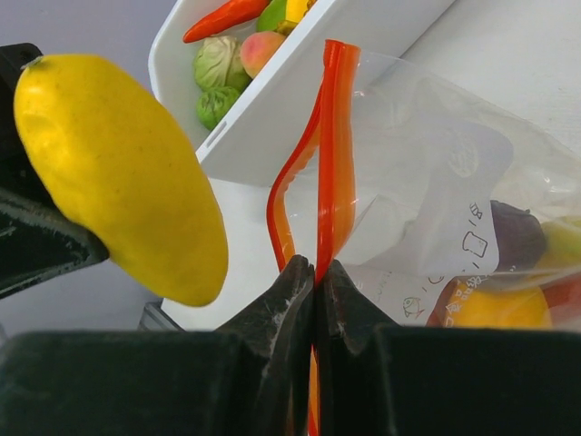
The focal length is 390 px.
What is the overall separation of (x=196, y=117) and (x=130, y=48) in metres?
0.20

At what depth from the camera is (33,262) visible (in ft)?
0.57

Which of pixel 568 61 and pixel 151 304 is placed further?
pixel 151 304

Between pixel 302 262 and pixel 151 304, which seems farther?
pixel 151 304

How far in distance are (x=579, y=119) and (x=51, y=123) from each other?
364mm

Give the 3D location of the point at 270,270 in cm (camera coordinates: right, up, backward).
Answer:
(-2.7, -7.2, -54.4)

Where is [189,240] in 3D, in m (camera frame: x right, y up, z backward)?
(-0.044, -0.010, -0.176)

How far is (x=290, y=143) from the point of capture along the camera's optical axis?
50.0 centimetres

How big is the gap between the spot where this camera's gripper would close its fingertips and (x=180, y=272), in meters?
0.07

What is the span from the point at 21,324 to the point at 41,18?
482 millimetres

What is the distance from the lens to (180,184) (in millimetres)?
164

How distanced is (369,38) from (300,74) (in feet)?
0.27

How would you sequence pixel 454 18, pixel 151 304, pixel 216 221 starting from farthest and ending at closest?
pixel 151 304
pixel 454 18
pixel 216 221

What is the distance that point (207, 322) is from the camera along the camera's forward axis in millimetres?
631

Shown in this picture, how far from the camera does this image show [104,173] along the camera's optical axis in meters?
0.14

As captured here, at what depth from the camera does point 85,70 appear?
0.15 meters

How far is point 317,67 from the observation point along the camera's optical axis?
402 millimetres

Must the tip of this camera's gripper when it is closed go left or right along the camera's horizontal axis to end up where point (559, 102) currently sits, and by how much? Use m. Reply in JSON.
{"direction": "right", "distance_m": 0.223}

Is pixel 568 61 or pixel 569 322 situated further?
pixel 568 61

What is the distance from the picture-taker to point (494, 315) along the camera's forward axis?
245 mm

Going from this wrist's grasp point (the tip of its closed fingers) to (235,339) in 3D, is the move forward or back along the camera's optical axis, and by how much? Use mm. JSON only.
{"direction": "back", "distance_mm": 107}

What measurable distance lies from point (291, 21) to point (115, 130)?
45.9cm

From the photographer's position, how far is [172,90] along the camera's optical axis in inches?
23.74

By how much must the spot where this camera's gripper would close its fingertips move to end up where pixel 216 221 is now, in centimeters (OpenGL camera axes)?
(-4.4, 1.6, -3.8)

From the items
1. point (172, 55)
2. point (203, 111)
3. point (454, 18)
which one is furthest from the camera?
point (172, 55)

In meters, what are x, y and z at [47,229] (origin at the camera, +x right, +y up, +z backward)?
(-0.095, -0.004, -0.162)
